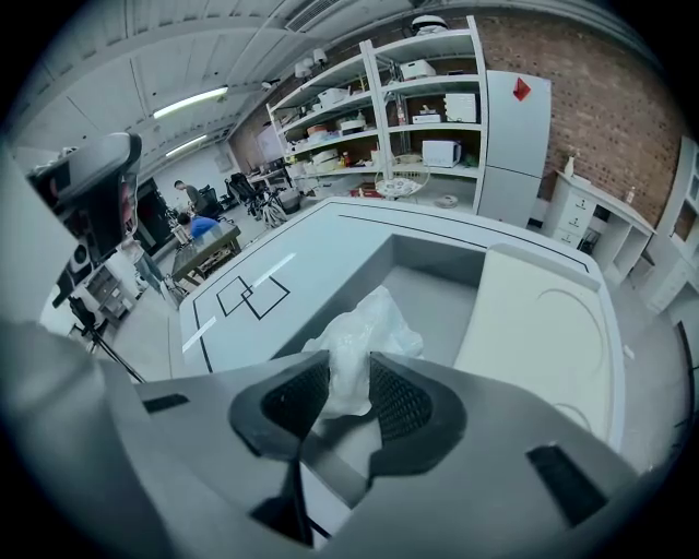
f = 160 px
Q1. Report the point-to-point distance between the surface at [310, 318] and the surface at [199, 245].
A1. 152.1 centimeters

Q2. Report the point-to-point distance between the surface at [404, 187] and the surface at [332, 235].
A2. 142.7 centimeters

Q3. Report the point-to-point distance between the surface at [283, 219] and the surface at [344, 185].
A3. 114.6 centimeters

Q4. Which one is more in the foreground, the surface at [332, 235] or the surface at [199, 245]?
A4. the surface at [332, 235]

